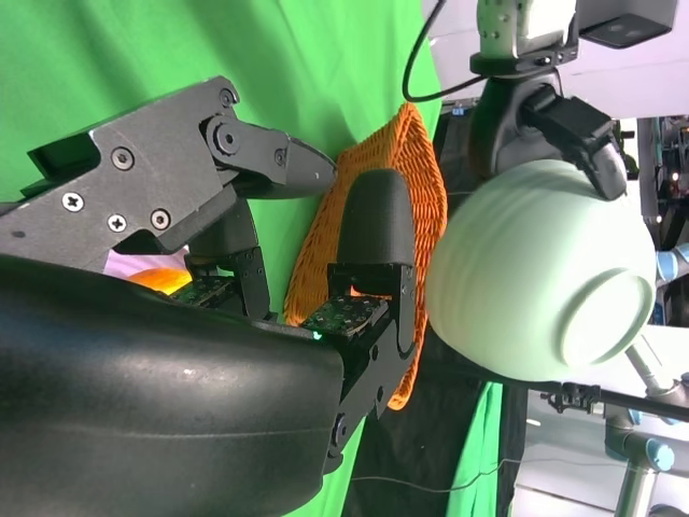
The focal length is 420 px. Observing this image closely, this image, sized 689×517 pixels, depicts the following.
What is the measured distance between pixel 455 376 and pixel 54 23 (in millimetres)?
838

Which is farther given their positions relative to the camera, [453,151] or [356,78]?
[453,151]

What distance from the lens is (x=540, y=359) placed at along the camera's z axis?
316mm

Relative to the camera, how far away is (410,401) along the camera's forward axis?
868 millimetres

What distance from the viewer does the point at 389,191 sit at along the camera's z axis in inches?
6.07

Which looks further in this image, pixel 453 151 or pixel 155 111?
pixel 453 151

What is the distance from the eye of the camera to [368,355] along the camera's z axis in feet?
0.413

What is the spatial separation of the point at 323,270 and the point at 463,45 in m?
2.313

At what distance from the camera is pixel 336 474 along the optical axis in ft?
1.571

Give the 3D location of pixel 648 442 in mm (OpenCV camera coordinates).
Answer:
(819, 507, 1134)

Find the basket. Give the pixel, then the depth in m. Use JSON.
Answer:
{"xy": [424, 195], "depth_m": 0.538}

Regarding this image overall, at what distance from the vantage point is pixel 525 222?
29.8 centimetres

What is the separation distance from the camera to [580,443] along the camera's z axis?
1.411 meters

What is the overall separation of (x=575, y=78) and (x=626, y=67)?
0.229 metres

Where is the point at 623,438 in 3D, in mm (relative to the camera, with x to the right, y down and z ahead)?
(794, 526, 1197)

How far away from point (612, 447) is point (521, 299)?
4.075ft

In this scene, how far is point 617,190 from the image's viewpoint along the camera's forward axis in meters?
0.297

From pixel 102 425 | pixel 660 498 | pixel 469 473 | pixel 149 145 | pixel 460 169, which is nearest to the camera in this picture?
pixel 102 425
